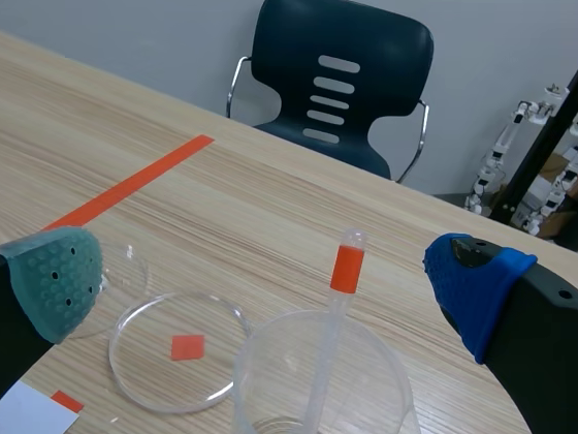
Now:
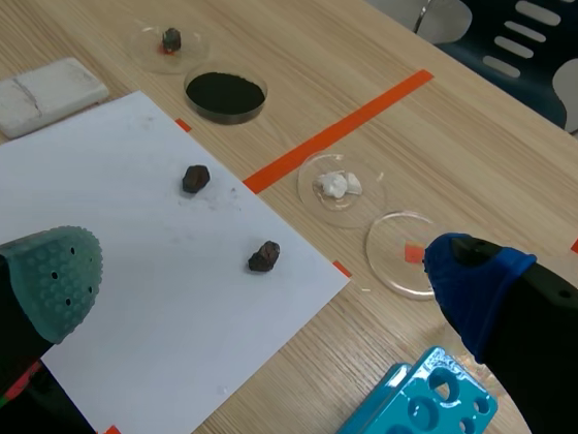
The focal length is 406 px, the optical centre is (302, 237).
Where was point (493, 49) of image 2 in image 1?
[309, 121]
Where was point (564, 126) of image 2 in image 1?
[390, 177]
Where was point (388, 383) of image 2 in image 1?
out of view
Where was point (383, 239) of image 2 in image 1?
[139, 338]
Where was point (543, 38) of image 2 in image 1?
[346, 105]
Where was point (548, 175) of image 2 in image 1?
[351, 214]
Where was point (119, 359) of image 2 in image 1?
out of view
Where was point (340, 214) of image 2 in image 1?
hidden
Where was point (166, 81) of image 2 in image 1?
out of view
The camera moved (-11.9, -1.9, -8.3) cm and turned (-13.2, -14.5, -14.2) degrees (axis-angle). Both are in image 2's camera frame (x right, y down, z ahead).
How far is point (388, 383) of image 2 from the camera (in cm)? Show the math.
In image 1: out of view, so can't triangulate
Estimated depth ≈ 29.5 cm
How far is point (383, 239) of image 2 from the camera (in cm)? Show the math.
In image 1: (139, 338)
Lens distortion: small
With the camera's turn undone = (139, 338) rotated by (13.2, 14.5, 14.2) degrees = (244, 212)
Parallax in x = 244 - 383 = -139 px
Pixels from centre = 244 - 302 = -58 px
Depth = (focal length × move right - pixels from centre × move ahead) / parallax = (406 × (-11.9) - (-58) × (-8.3)) / (-139) = (-4831.4 - 481.4) / (-139) = -5312.8 / (-139) = 38.2 cm
